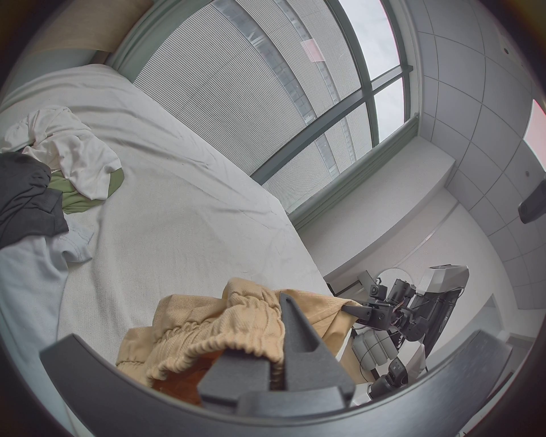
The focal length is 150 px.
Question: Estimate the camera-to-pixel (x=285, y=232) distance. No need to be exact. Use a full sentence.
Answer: The distance between the lens and pixel (x=285, y=232) is 107 centimeters.

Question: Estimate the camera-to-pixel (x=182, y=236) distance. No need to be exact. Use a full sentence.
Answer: The distance between the lens and pixel (x=182, y=236) is 32 centimeters.

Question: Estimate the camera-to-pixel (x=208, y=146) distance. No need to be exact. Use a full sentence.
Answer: The distance between the lens and pixel (x=208, y=146) is 91 centimeters.

